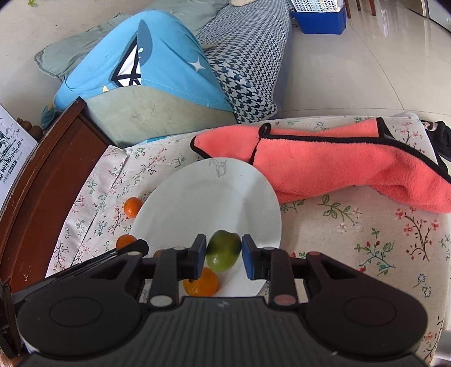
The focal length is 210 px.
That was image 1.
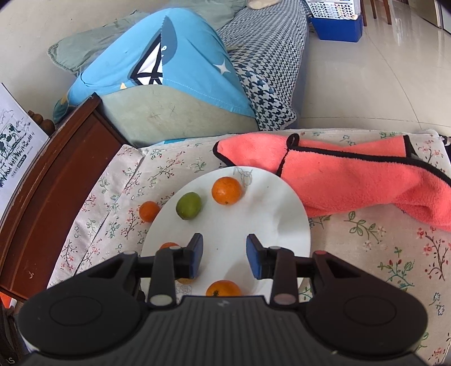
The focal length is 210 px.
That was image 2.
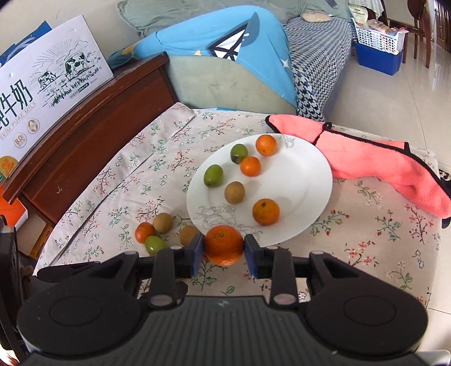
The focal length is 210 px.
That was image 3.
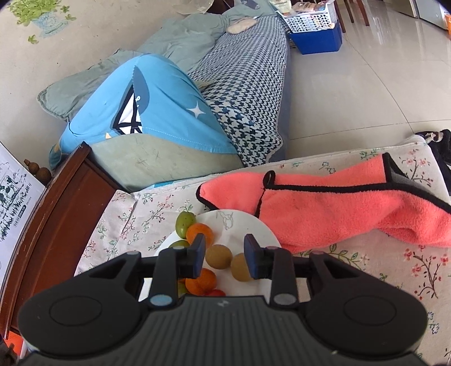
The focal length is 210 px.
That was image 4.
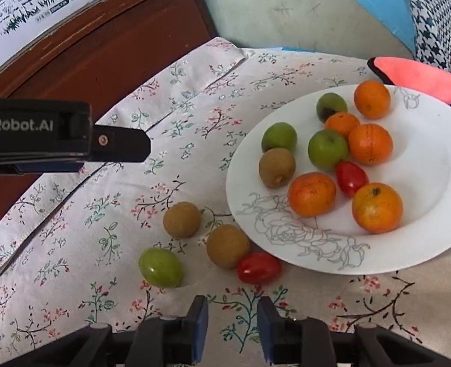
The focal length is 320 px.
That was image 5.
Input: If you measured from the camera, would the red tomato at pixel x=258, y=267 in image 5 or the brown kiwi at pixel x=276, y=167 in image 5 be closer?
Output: red tomato
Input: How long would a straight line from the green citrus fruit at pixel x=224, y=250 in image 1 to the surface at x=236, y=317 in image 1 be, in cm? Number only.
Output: 7.8
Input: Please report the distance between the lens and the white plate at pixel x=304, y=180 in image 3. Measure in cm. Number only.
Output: 26.5
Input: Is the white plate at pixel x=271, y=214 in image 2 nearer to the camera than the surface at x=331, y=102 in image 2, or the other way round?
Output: white plate at pixel x=271, y=214 in image 2
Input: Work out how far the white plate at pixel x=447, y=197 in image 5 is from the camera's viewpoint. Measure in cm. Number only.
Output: 17.0
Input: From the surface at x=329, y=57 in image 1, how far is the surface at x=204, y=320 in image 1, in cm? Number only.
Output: 129.1
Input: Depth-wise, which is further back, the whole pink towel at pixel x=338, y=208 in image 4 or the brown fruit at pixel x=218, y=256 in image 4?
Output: brown fruit
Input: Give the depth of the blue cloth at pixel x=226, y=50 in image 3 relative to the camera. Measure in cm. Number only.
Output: 35.4
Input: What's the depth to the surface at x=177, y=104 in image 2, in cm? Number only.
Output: 33.3
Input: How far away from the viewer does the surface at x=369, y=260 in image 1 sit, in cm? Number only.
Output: 14.2
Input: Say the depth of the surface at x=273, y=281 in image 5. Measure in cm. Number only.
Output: 18.8
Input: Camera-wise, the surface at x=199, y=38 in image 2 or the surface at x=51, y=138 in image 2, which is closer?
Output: surface at x=199, y=38 in image 2
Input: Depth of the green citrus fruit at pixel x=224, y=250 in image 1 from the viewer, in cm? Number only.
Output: 12.8
